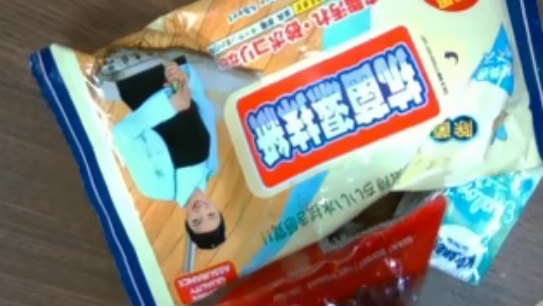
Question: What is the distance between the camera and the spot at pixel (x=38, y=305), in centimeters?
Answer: 26.3 cm.

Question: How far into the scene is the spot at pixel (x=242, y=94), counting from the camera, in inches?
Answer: 9.7 in from the camera.

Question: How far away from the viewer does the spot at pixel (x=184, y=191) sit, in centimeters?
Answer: Estimated at 23.6 cm.

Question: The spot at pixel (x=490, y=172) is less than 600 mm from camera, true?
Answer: yes

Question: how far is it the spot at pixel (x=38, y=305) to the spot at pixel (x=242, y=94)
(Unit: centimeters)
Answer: roughly 14.5 cm

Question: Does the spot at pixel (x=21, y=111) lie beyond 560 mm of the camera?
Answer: no

